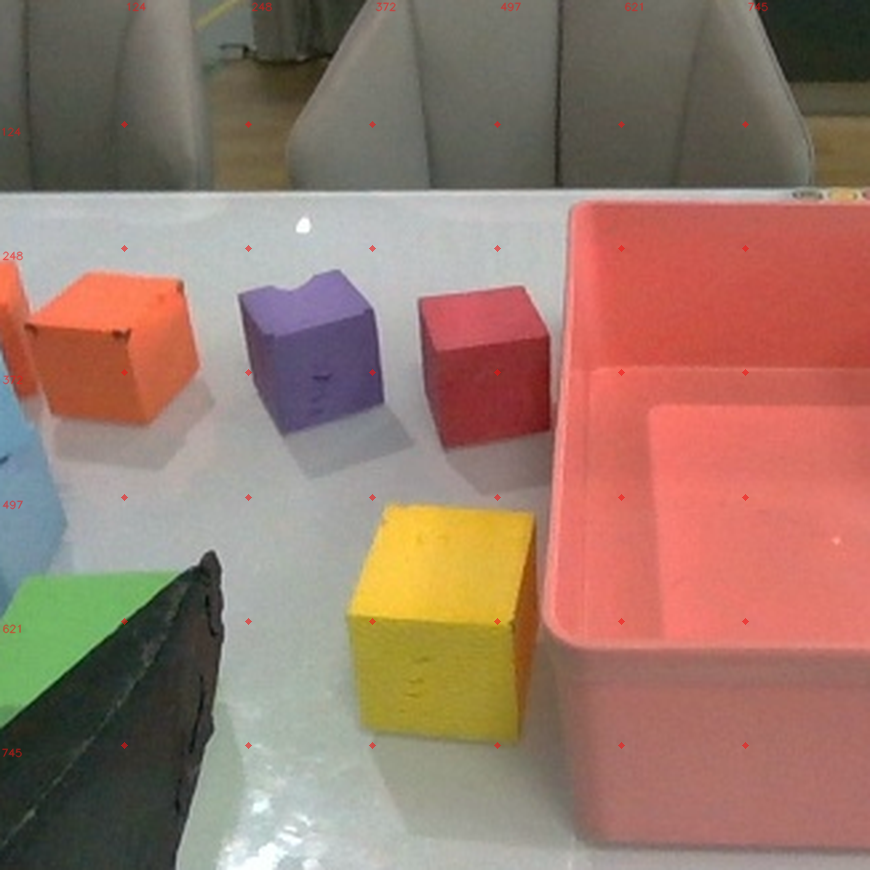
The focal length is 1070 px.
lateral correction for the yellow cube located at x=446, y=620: Left
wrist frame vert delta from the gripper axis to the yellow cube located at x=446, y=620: Down by 20.0 cm
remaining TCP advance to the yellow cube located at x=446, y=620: 19.6 cm
